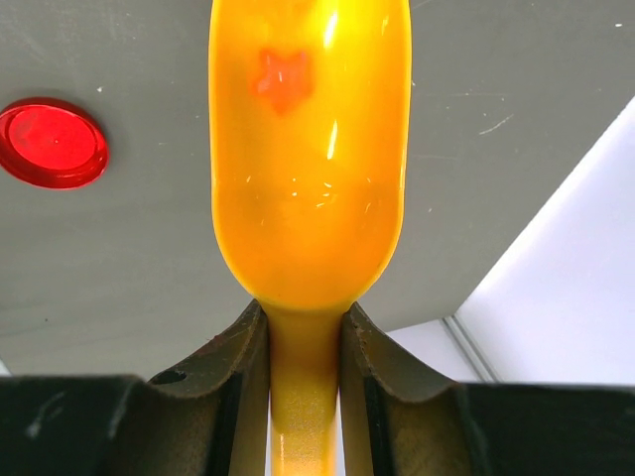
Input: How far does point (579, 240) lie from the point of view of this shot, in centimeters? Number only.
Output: 56.4
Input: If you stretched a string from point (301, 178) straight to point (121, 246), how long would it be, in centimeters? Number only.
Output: 29.5
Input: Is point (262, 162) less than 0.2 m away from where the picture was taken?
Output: Yep.
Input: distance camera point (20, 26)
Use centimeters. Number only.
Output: 21.0
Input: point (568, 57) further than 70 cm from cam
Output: Nope.
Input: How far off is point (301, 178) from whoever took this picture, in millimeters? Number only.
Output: 107
